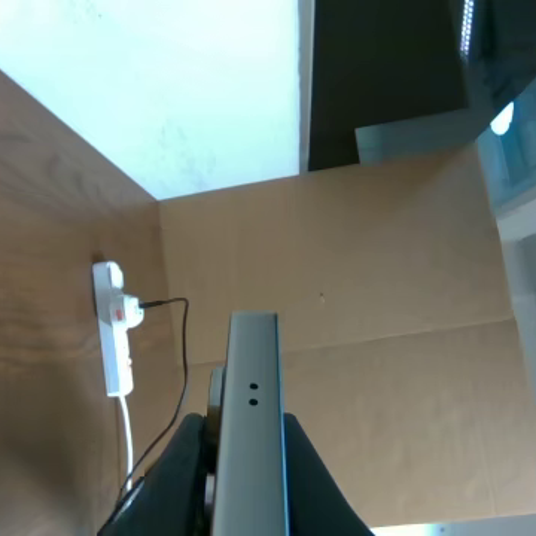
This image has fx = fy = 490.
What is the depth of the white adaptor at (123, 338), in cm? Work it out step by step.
Actual size ≈ 20.6 cm
Opposite edges: (113, 262), (130, 392)
Apparent size = √((130 - 113)² + (392 - 262)²) = 131 px
Distance from the camera = focal length · actual size / apparent size = 490 · 20.6 / 131 = 77.1 cm
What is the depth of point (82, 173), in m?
0.77
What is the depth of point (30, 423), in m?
0.52
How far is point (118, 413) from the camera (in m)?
0.77
